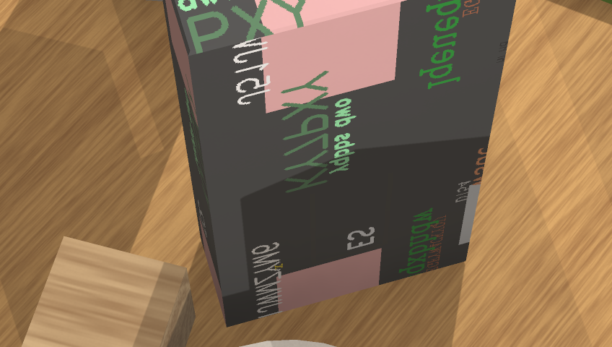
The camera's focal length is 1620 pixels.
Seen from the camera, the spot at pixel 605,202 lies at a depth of 0.583 meters.
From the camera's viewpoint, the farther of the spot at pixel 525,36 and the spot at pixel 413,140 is the spot at pixel 525,36.
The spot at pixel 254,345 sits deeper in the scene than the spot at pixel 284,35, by 0.115 meters.
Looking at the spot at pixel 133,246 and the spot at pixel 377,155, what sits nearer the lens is the spot at pixel 377,155.
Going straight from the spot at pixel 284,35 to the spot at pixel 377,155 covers 0.083 meters.
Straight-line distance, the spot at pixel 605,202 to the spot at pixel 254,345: 0.146 meters.
